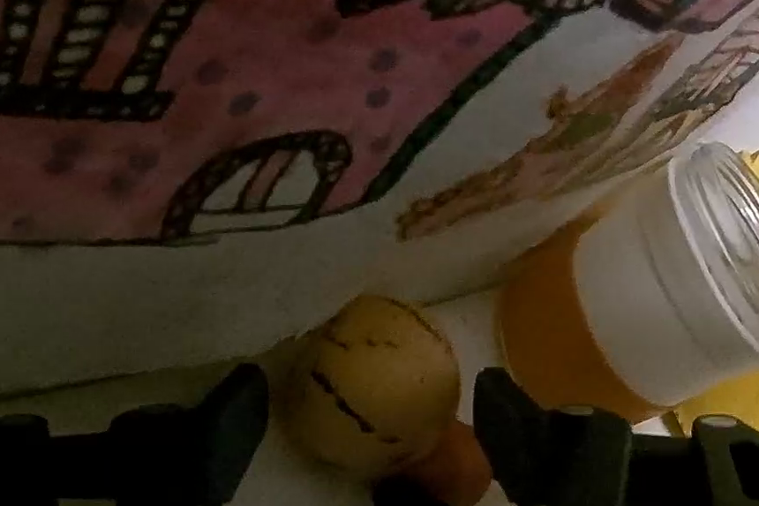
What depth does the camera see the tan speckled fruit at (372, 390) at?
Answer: ~152 millimeters.
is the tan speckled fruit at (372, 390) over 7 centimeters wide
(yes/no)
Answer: No.
